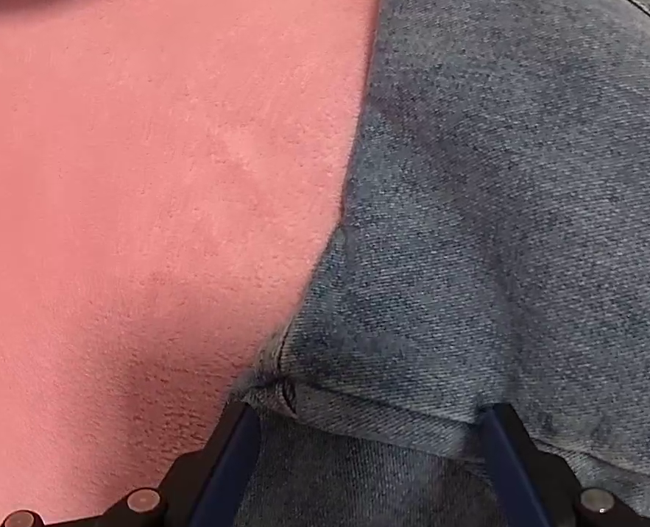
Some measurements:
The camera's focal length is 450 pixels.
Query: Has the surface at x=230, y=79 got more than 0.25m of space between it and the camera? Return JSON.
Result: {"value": false}
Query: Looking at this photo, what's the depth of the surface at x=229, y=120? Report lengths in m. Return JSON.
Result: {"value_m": 0.18}
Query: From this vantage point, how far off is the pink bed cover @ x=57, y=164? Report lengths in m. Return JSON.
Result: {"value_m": 0.18}
